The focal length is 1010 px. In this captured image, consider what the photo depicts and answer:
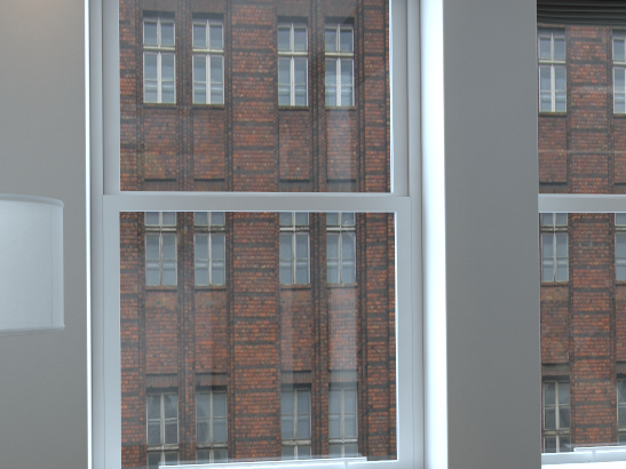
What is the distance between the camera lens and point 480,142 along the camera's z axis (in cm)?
408

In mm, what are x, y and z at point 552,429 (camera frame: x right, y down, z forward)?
(1056, 861, 4437)

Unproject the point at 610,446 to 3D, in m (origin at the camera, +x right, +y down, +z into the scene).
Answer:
(1.31, 0.94, 4.43)

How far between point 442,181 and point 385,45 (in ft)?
2.38

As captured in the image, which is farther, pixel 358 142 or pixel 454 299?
pixel 358 142

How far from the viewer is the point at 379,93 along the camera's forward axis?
173 inches

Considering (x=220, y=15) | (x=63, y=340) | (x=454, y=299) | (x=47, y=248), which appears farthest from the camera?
(x=220, y=15)

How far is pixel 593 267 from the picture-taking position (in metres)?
4.50

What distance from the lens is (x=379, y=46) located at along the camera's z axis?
4412 millimetres

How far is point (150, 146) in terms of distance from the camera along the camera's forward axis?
166 inches

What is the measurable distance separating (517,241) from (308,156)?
37.6 inches

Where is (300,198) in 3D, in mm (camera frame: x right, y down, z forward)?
(-53, -151, 4282)

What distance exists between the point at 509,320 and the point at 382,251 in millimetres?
628

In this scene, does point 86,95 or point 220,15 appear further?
point 220,15

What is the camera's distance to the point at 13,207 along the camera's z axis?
105 inches

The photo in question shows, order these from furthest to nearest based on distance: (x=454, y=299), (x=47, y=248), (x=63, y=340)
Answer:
(x=454, y=299)
(x=63, y=340)
(x=47, y=248)

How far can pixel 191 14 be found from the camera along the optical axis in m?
4.28

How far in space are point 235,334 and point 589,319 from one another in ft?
5.19

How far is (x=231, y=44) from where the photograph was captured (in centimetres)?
430

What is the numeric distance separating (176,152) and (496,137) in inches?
51.8

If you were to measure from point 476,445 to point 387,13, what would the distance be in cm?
188

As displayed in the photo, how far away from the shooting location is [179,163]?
4.25 metres

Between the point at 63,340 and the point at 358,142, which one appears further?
the point at 358,142
